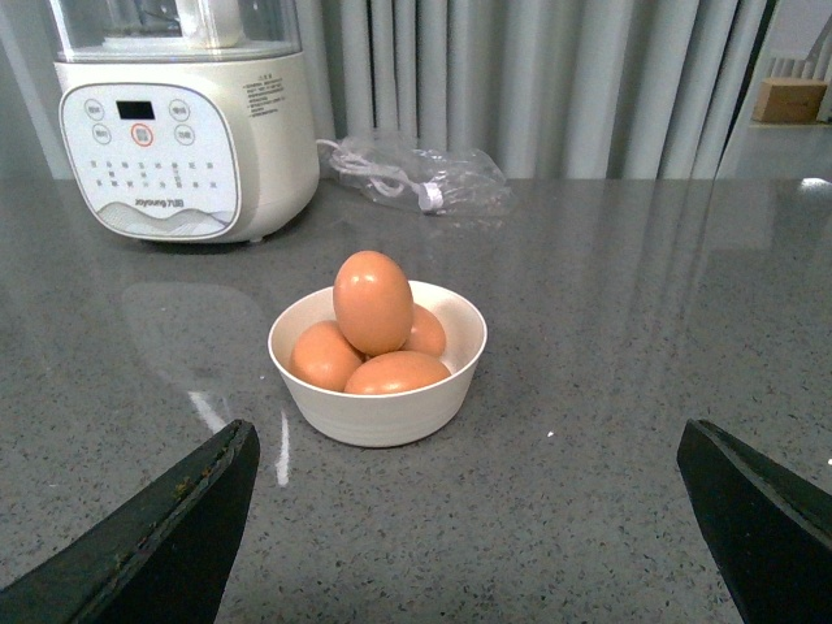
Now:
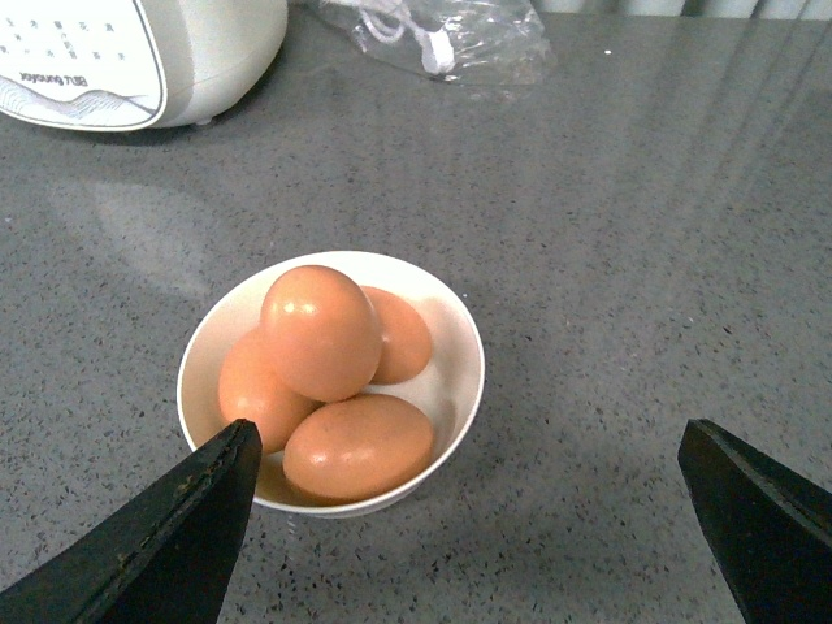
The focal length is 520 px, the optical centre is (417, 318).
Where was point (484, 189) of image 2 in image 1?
[473, 271]
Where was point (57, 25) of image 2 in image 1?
[174, 165]
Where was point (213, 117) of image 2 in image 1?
[264, 237]
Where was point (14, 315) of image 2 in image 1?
[116, 349]
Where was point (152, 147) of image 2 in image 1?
[218, 255]
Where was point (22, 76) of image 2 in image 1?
[137, 201]
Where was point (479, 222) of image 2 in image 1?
[471, 289]
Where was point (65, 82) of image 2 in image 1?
[167, 205]
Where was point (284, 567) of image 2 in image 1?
[342, 482]
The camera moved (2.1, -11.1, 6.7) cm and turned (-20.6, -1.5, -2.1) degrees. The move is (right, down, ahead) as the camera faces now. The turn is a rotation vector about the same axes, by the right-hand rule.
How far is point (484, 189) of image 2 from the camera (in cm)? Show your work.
Same point in image 1: (473, 271)
Lens distortion: small
With the camera's turn undone = (473, 271) rotated by (20.6, 1.5, 2.1) degrees = (499, 69)
Shift in y = 69 - 189 = -120 px
Pixels from centre = 69 - 318 = -249 px
Depth = (focal length × move down - pixels from centre × move ahead) / shift = (520 × (-11.1) - (-249) × 6.7) / (-120) = (-5772 - (-1668.3)) / (-120) = -4103.7 / (-120) = 34.2 cm
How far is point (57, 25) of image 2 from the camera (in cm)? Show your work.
Same point in image 1: (174, 165)
Lens distortion: small
With the camera's turn undone = (174, 165) rotated by (20.6, 1.5, 2.1) degrees = (154, -81)
Shift in y = -81 - 25 = -106 px
Pixels from centre = -81 - 318 = -399 px
Depth = (focal length × move down - pixels from centre × move ahead) / shift = (520 × (-11.1) - (-399) × 6.7) / (-106) = (-5772 - (-2673.3)) / (-106) = -3098.7 / (-106) = 29.2 cm
